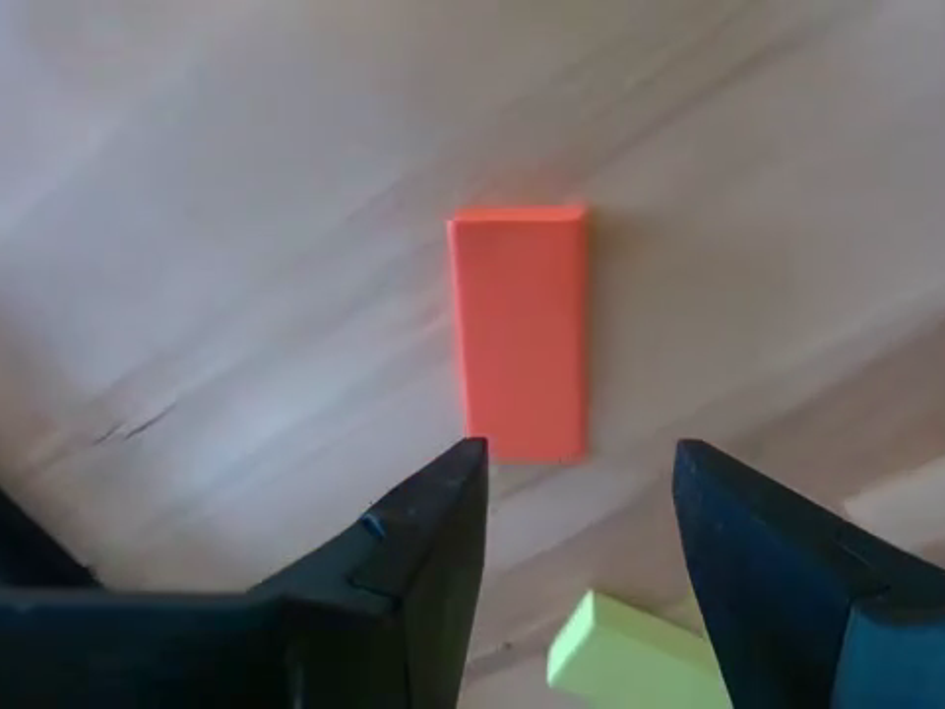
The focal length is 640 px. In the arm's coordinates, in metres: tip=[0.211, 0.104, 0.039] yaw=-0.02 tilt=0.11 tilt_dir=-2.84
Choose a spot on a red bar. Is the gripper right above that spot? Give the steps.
Red bar: pixel (520, 329)
Where the gripper would land: (597, 354)
Error right in the image: about -0.017 m
Error up in the image: about 0.010 m
Image right, in the arm's axes = (cos(yaw), sin(yaw)) = (cos(-0.02), sin(-0.02)) = (1.000, -0.020)
Image up, in the arm's axes = (-sin(yaw), cos(yaw)) = (0.020, 1.000)
Move = error right * image right + error up * image up = -0.017 * (1.000, -0.020) + 0.010 * (0.020, 1.000) = (-0.017, 0.010) m
Goal = tip + move = (0.211, 0.104) + (-0.017, 0.010) = (0.194, 0.114) m
Length of the move = sqrt((-0.017)^2 + 0.010^2) = 0.01972 m
Lined up (within 0.02 m)? 0.01972 < 0.02, so yes
